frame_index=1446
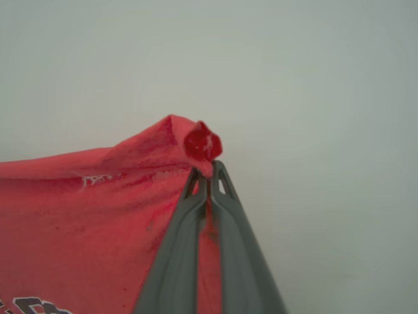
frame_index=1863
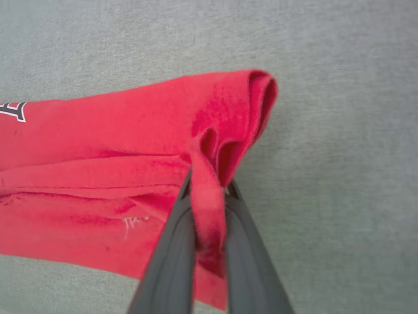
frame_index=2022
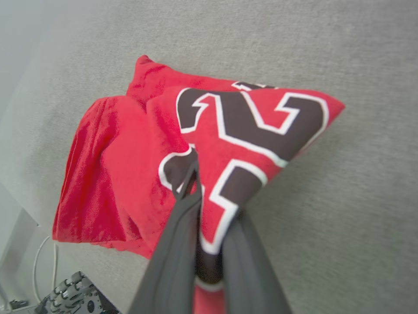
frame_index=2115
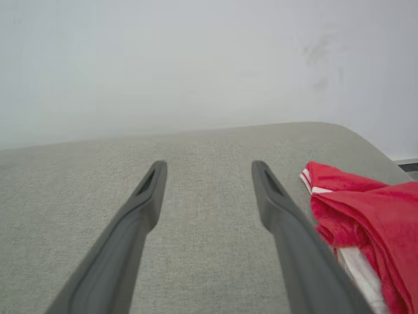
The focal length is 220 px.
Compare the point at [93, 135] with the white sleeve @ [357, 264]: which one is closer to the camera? the white sleeve @ [357, 264]
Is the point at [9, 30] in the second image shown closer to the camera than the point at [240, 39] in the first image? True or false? false
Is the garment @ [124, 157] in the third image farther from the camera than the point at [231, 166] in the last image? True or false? false
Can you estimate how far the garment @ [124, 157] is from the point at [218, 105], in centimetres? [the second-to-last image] around 10.2cm
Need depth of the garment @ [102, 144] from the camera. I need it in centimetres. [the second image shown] around 16.5cm
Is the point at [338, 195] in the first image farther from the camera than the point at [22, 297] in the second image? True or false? true
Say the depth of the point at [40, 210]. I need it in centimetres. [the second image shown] around 18.8cm
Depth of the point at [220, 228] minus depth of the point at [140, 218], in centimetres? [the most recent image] around 16.8cm
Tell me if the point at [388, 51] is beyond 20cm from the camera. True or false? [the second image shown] false
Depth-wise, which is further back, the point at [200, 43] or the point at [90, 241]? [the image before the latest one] the point at [200, 43]
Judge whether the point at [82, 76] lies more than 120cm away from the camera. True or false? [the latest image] false
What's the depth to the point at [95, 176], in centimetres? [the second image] around 16.3cm
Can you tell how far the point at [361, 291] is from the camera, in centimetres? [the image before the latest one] around 12.2cm
